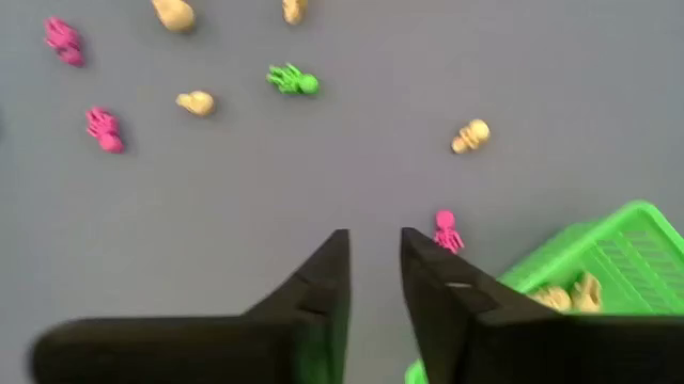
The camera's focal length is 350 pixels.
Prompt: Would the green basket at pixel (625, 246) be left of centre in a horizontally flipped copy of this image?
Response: yes

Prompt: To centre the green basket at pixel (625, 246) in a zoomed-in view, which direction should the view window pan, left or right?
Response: right

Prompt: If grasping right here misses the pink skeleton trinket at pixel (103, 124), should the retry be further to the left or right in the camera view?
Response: left

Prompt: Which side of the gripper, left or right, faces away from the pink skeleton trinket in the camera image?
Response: right

